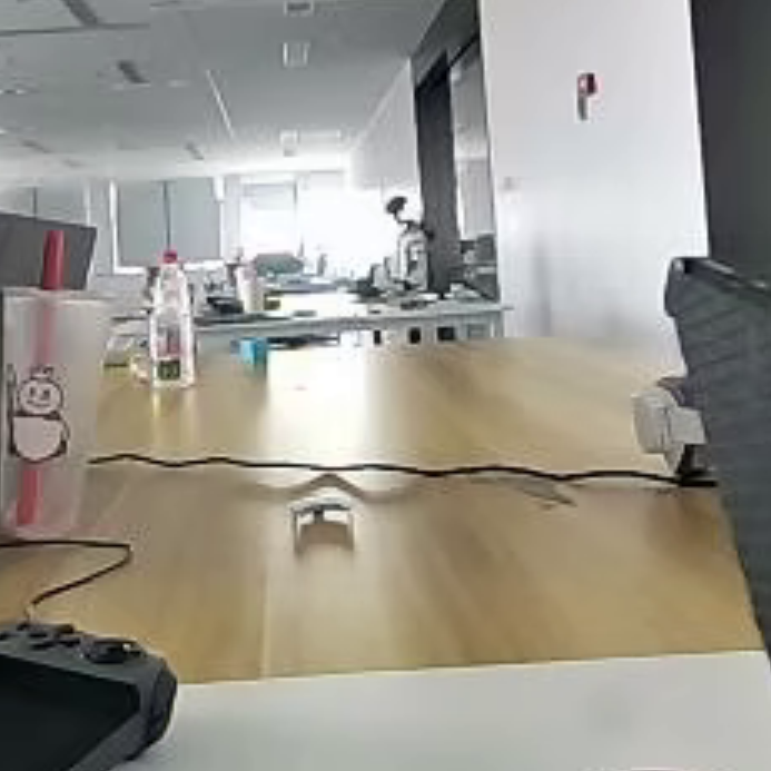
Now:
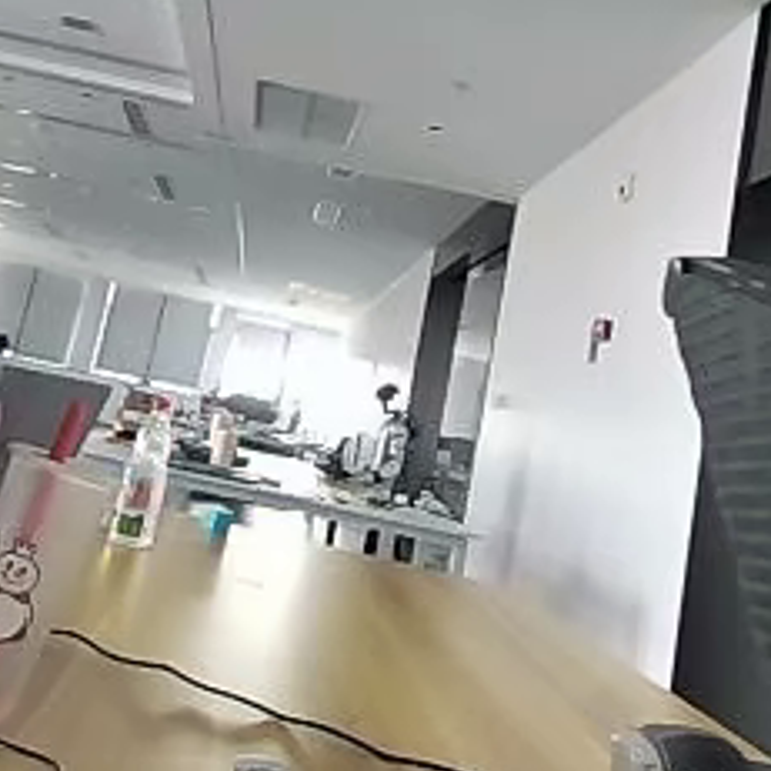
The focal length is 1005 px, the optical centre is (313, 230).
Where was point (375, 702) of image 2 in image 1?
[421, 441]
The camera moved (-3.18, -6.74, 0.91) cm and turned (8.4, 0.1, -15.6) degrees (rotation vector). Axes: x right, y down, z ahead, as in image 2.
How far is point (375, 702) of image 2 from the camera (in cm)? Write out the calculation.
In image 1: (421, 441)
Lens distortion: small
Without the rotation = (421, 441) rotated by (-8.4, -0.1, 15.6) degrees = (340, 622)
Parallax in y = 622 - 702 = -80 px
Pixels from centre = 622 - 230 = 392 px
Depth = (focal length × move down - pixels from centre × move ahead) / parallax = (1005 × (-6.74) - 392 × 0.91) / (-80) = (-6773.7 - 356.72) / (-80) = -7130.42 / (-80) = 89.1 cm
